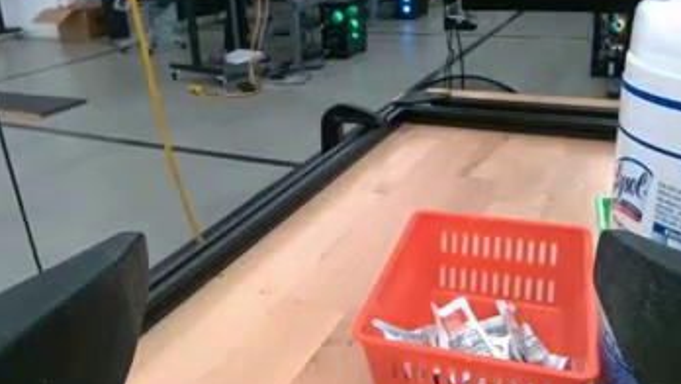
Along the camera's viewing axis, the point at 652,65 is 8 in out.
The estimated depth of the point at 619,277 from the camera is 4 in.
Measured from the camera, the point at 83,134 is 113 in away.
Between the point at 243,100 and the point at 409,322, the one more in the foreground is the point at 409,322.
The actual distance between the point at 0,308 and the point at 586,222 is close to 20 in.
The point at 0,308 is at a depth of 3 in.
From the lens, the point at 586,222 is about 21 in away.
